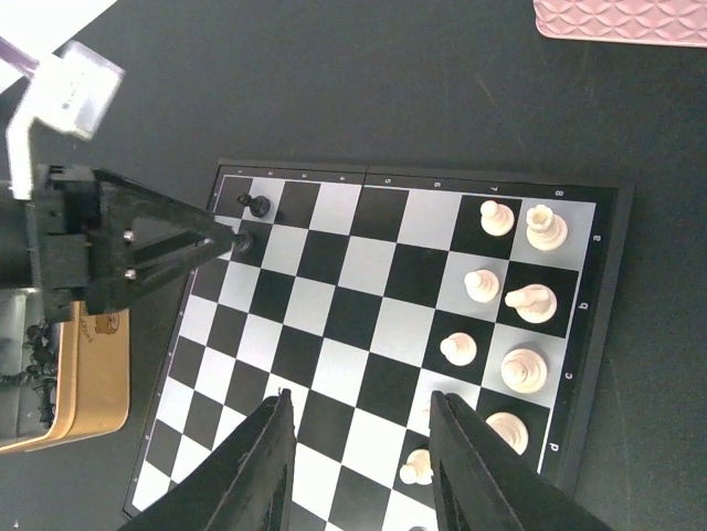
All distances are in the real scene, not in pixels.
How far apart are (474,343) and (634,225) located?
0.09m

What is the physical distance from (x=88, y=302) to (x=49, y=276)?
0.082ft

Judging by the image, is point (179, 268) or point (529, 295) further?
point (179, 268)

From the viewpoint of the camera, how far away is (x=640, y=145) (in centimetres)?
20.7

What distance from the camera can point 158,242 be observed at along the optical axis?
11.00 inches

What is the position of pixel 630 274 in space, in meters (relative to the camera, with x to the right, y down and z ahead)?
(0.130, 0.004, 0.198)

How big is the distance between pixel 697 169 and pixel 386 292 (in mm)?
157

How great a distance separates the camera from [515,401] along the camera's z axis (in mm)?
198

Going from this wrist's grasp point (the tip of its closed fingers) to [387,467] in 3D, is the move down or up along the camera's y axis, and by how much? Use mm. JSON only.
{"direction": "down", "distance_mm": 70}

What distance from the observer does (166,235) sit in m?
0.28

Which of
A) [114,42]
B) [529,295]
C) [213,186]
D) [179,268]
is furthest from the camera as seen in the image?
[114,42]

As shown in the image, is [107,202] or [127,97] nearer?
[107,202]

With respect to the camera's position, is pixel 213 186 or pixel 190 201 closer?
pixel 213 186

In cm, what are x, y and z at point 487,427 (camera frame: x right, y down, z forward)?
(2.4, 2.8, 7.5)

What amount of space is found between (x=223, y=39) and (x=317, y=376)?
1.081 feet

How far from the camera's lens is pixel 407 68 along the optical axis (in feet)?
0.94

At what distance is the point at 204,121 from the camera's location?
1.278ft

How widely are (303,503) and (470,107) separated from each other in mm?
249

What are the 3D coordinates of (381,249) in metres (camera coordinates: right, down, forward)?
(0.019, -0.010, 0.250)

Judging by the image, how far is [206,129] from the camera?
1.266 feet

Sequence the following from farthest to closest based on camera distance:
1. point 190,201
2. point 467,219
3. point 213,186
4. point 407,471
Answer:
point 190,201, point 213,186, point 467,219, point 407,471

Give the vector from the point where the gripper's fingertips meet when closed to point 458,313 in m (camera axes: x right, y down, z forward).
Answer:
(0.053, -0.010, 0.124)

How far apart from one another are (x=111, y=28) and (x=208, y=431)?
51.7cm

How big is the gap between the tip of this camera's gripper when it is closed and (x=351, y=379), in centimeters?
15.0

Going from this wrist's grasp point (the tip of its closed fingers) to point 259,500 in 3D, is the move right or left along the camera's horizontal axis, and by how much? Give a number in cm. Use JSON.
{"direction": "left", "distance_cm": 1.8}

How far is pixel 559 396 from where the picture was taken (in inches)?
7.46

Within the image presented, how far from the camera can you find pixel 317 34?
33.8 cm
